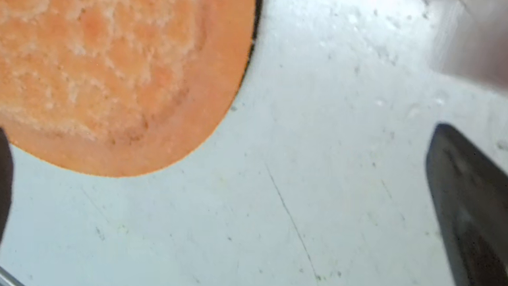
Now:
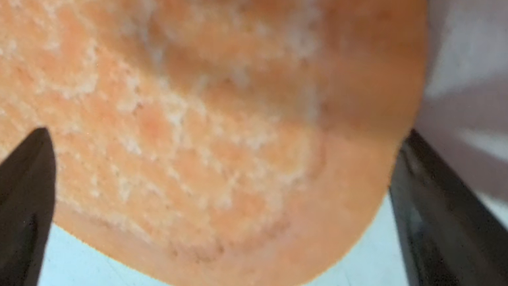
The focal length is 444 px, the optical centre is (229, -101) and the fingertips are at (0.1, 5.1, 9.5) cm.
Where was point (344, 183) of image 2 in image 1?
[218, 54]
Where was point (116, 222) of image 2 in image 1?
[67, 129]
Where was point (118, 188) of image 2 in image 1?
[68, 93]
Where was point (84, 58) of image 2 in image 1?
out of view
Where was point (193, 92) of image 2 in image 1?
out of view
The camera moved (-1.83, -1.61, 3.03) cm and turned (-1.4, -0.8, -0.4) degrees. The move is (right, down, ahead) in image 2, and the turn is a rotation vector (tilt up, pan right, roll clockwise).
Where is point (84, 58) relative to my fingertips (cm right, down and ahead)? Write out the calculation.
In image 1: out of view, so can't triangulate
Estimated depth ≈ 12.3 cm
Right of the camera ≈ -4.0 cm
Down from the camera ≈ 4.1 cm
Offset = (right, down, depth) - fingertips = (-4.0, 4.1, 12.3) - (0.1, 5.1, 9.5) = (-4.1, -1.0, 2.8) cm
Is that point where the fingertips would close? no
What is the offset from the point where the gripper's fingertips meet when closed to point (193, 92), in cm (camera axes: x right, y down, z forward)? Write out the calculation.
In image 1: out of view, so can't triangulate
Estimated depth ≈ 11.0 cm
Right of the camera ≈ -0.9 cm
Down from the camera ≈ 4.5 cm
Offset = (right, down, depth) - fingertips = (-0.9, 4.5, 11.0) - (0.1, 5.1, 9.5) = (-1.0, -0.6, 1.5) cm
Is that point where the fingertips would close? no
